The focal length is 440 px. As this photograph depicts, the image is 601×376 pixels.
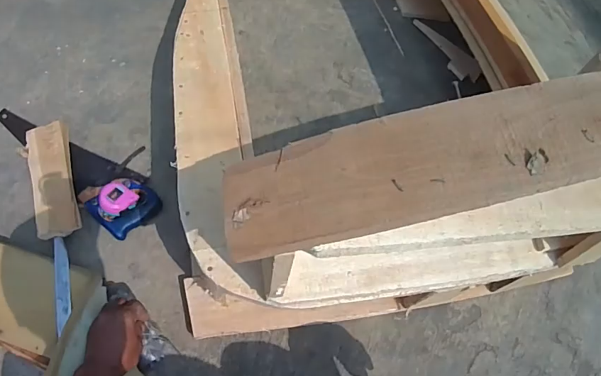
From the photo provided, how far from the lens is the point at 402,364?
68.0cm

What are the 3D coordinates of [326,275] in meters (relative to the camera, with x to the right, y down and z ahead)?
(0.034, 0.110, 0.551)

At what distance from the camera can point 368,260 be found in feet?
1.862

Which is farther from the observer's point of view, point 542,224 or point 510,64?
point 510,64

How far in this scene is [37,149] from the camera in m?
0.730

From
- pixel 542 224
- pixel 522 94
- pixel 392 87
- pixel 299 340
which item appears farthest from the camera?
pixel 392 87

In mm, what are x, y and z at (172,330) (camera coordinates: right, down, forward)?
(-204, 230, 655)

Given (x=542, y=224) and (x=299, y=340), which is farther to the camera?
(x=299, y=340)

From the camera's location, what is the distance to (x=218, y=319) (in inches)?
25.31

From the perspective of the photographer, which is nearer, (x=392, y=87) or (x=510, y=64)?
(x=510, y=64)

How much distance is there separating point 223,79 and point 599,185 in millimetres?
603

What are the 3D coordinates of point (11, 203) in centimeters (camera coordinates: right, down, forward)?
(-55.3, 1.8, 70.6)

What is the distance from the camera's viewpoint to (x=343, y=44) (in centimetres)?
99.2

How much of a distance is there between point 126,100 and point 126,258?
1.130ft

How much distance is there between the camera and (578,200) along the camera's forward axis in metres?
0.474

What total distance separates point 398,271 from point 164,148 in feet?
1.618

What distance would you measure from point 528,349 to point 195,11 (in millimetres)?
916

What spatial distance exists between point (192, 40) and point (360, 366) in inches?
25.27

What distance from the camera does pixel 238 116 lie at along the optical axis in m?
0.677

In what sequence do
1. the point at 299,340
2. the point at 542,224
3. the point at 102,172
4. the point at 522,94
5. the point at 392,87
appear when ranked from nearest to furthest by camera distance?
the point at 522,94 < the point at 542,224 < the point at 299,340 < the point at 102,172 < the point at 392,87

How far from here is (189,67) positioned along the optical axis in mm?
717

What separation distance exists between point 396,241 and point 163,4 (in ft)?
2.972

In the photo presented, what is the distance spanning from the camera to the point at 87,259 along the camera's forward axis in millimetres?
666
